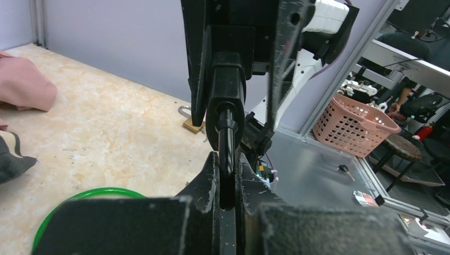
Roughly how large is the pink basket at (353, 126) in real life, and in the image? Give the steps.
Actual size: about 24.9 cm
Edges: (321, 114), (384, 139)
Apparent size = sqrt((384 - 321)^2 + (139 - 114)^2) = 68 px
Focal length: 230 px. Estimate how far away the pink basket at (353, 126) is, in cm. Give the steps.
Distance from the camera = focal length * actual size / apparent size = 230 * 24.9 / 68 = 84.2 cm
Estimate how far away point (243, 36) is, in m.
0.193
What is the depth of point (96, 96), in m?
0.651
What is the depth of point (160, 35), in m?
0.774
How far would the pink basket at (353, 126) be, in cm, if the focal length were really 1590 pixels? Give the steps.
Distance from the camera = focal length * actual size / apparent size = 1590 * 24.9 / 68 = 582.2 cm
